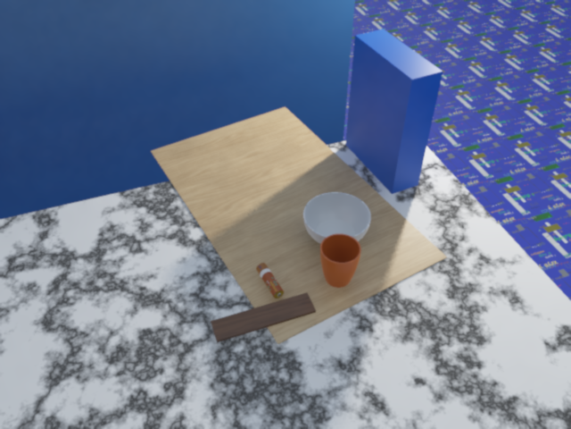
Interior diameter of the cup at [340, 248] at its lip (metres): 0.045m
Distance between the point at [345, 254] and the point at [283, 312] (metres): 0.109m
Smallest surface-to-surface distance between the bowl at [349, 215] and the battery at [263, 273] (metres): 0.070m
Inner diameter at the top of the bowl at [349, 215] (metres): 0.086m
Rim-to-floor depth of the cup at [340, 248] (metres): 0.052m
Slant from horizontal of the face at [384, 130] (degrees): 90 degrees
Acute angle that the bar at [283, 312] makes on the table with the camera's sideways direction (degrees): 20 degrees
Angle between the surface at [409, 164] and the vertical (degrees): 0 degrees
